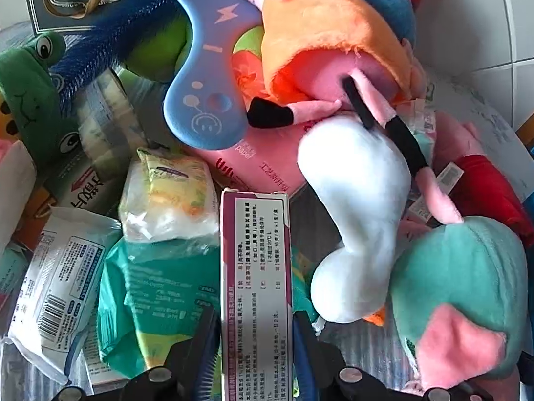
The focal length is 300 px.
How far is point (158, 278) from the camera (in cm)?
15.8
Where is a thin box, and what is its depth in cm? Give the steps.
Location: (256, 349)
Endpoints: (221, 311), (292, 311)
Span in the image = 292 - 221 = 71 px
True span ~ 2.8 cm
Distance from the camera = focal length * true span / span in the image = 300 * 2.8 / 71 = 11.8 cm
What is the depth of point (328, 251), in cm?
26.1
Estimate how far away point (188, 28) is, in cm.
25.3
